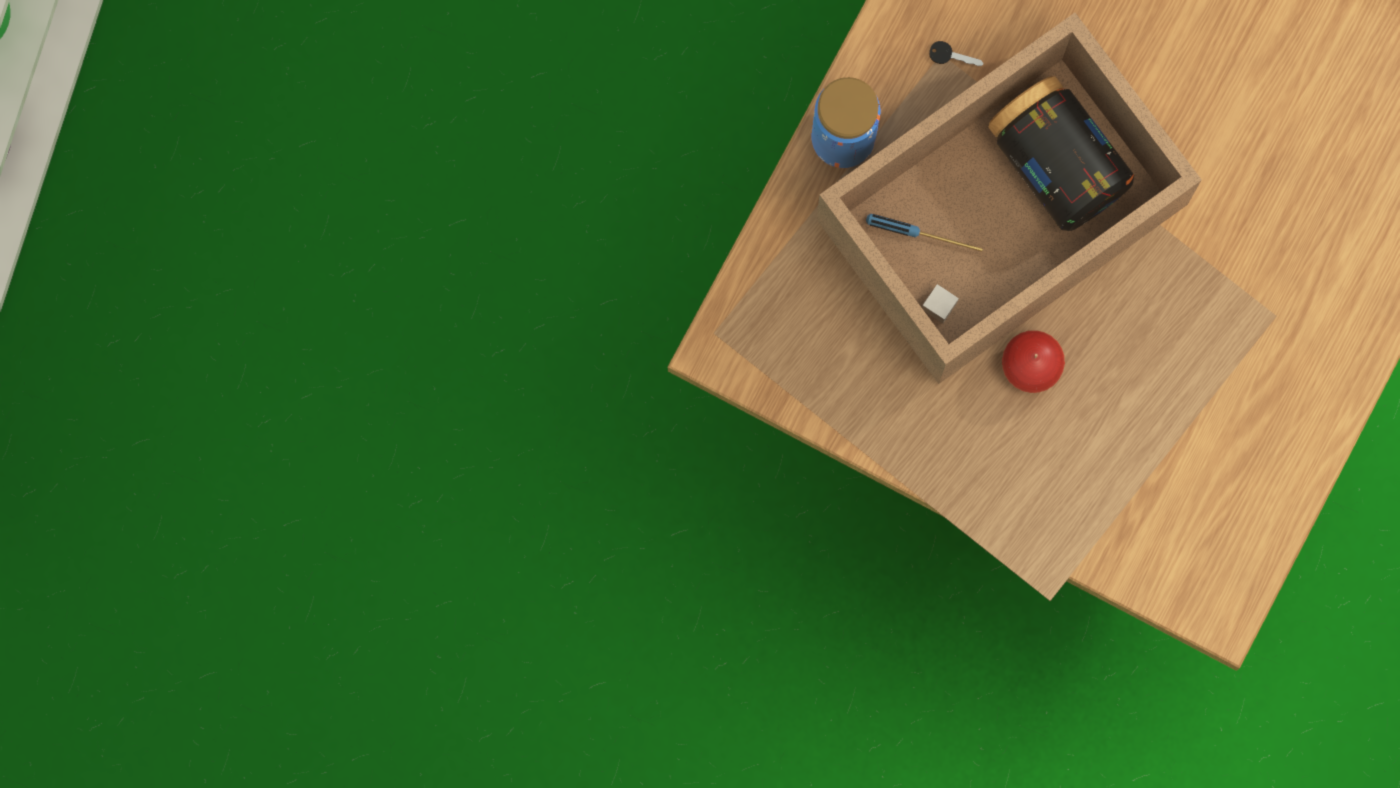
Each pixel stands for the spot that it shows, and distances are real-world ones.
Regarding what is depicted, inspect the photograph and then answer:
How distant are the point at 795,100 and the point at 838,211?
96.3 centimetres

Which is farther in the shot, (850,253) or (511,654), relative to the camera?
(511,654)

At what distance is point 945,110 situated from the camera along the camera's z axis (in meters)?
4.17

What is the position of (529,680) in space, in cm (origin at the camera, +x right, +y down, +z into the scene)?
(-19.3, 32.4, 500.3)

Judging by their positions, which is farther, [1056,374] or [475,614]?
[475,614]

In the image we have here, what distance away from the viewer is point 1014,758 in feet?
16.37

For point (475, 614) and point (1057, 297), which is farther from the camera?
point (475, 614)

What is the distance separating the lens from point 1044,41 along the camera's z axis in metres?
4.18

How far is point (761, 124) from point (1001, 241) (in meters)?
0.87

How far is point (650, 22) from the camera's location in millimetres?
5119

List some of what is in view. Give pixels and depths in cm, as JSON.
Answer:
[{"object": "key", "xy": [947, 54], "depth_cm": 430.0}]

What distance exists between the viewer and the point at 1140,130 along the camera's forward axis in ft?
13.76

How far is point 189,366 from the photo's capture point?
5.06 m

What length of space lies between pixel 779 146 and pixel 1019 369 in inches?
37.54

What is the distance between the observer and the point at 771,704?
196.80 inches

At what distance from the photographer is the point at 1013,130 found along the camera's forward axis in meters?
4.21

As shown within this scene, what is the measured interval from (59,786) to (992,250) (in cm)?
136.3

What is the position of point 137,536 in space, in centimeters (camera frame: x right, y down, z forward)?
(-64.0, 16.2, 502.7)
